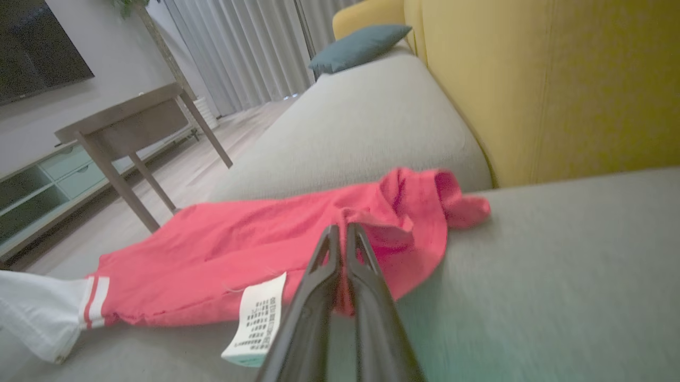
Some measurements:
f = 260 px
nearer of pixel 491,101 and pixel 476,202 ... pixel 476,202
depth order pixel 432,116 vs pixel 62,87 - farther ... pixel 62,87
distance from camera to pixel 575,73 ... 256 millimetres
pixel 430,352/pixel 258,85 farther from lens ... pixel 258,85
